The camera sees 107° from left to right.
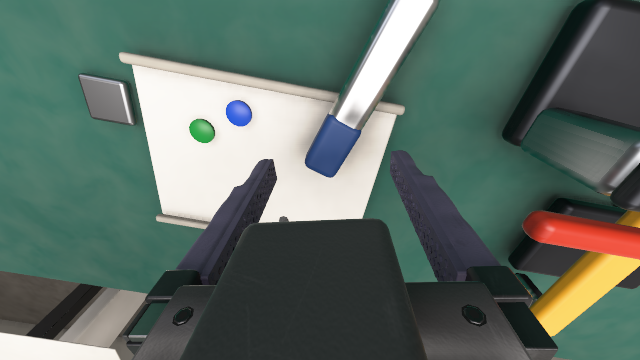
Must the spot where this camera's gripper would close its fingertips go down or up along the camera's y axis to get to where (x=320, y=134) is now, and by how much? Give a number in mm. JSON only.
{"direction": "up", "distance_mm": 24}

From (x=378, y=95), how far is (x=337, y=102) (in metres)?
0.029

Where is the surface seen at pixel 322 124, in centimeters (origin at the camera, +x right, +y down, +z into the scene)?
(0.2, -4.3, 18.5)

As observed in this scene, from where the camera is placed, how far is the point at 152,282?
34.3 centimetres

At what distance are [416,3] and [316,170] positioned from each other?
12.4 cm

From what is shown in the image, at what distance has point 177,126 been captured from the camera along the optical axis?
0.213 m

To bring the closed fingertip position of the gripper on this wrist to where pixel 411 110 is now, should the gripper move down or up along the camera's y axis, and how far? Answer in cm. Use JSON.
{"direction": "up", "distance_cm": 4.9}

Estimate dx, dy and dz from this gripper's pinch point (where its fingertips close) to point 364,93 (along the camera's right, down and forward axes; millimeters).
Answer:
(22, -49, -6)

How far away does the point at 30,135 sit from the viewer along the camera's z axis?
236mm

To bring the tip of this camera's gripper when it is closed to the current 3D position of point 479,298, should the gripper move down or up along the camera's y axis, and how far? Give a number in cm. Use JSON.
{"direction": "down", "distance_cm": 3.8}

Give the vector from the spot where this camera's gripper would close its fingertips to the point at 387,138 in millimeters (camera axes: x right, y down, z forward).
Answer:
(51, -26, 39)

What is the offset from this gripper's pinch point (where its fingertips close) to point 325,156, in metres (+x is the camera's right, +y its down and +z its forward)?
(-0.004, -0.008, 0.017)

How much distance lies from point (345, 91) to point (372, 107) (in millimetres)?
22

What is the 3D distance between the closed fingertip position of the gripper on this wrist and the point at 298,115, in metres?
0.062

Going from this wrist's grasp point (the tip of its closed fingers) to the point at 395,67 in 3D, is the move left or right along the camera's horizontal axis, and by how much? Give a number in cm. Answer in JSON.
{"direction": "right", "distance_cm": 4.1}

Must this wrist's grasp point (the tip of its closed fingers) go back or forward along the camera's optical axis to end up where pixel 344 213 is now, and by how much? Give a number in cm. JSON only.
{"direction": "forward", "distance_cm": 8.2}

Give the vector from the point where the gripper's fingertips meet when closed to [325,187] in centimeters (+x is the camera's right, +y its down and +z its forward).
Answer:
(-0.3, 1.8, 6.8)

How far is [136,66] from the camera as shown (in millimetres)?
190

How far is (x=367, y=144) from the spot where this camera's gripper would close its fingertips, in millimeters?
59

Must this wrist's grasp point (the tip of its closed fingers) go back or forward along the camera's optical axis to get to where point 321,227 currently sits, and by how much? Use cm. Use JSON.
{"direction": "back", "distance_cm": 12.0}
